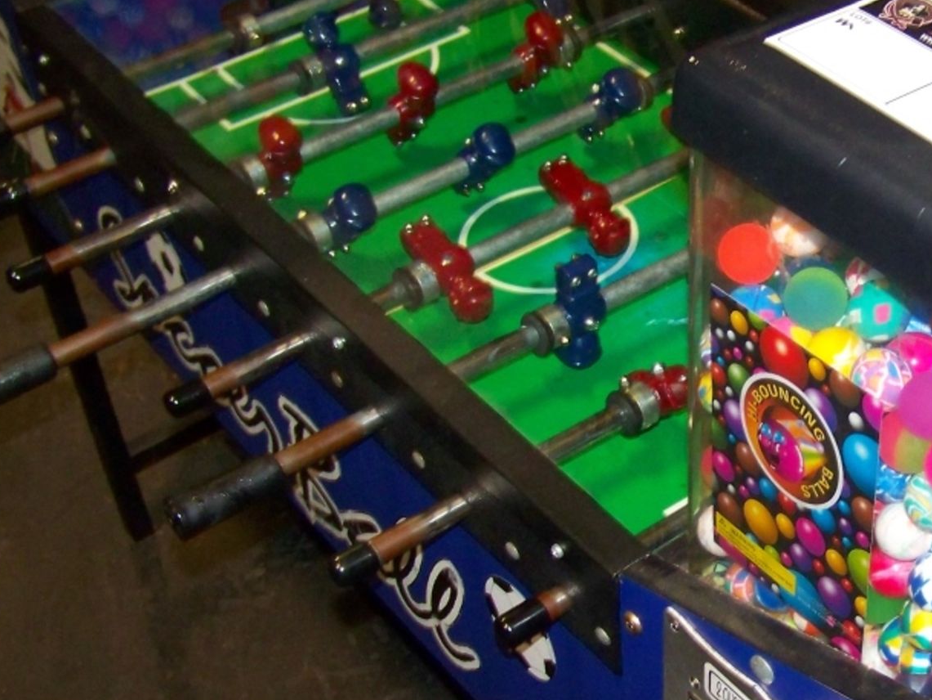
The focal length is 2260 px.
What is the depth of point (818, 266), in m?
1.505
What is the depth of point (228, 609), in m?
2.625
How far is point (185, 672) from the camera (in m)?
2.554
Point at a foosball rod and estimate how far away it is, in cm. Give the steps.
Location: (374, 416)
Endpoints: (171, 525), (684, 256)
Size in pixels = √((684 - 171)² + (525 - 256)²) = 579 px
Physical size ≈ 49.3 cm
Distance from the camera = focal length × physical size / size in pixels = 2260 × 49.3 / 579 = 192.4 cm
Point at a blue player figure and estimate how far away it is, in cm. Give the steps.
Location: (579, 310)
Endpoints: (577, 256), (581, 368)
Size in pixels = √((581 - 577)² + (368 - 256)²) = 112 px
Physical size ≈ 10.4 cm
Distance from the camera = focal length × physical size / size in pixels = 2260 × 10.4 / 112 = 209.9 cm
